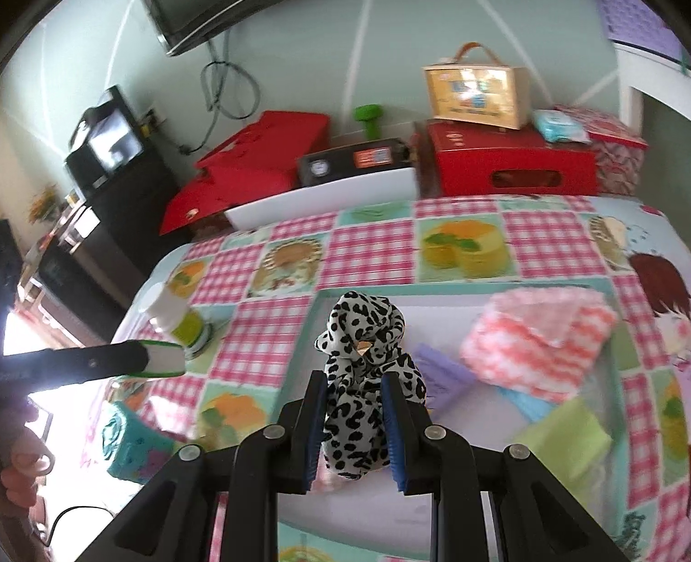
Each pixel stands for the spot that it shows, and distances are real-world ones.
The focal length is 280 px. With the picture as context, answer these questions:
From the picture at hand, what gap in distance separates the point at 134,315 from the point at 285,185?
1.382 ft

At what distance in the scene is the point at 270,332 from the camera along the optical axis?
1.076 feet

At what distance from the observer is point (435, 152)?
46.5 cm

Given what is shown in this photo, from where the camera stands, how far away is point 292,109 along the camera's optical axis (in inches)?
25.90

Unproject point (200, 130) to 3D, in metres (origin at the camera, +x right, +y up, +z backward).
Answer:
(-0.464, 0.495, -0.722)

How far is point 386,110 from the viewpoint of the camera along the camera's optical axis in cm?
62.4

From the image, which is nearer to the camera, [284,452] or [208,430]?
[284,452]

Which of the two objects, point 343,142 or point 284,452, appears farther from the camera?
point 343,142

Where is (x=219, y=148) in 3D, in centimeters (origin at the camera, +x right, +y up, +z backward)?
(-34.2, 36.6, -65.1)

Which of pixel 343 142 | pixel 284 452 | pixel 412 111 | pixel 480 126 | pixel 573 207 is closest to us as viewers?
pixel 284 452

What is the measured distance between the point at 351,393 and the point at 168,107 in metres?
1.033

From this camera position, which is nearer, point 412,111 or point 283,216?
point 283,216

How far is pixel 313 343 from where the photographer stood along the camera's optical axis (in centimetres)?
28.4

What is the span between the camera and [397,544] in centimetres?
13.4

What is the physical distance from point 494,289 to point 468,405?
11.0cm

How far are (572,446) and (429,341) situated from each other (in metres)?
0.162

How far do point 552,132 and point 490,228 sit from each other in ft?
0.981

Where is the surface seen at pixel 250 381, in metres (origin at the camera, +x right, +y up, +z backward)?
(-0.107, -0.110, -0.286)

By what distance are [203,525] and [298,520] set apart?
183 millimetres

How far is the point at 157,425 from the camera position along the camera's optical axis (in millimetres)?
280

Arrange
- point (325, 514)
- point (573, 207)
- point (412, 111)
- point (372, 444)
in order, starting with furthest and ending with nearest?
1. point (412, 111)
2. point (573, 207)
3. point (325, 514)
4. point (372, 444)

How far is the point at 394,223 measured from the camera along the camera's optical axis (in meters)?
0.388

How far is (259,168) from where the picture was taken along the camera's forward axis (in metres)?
0.494
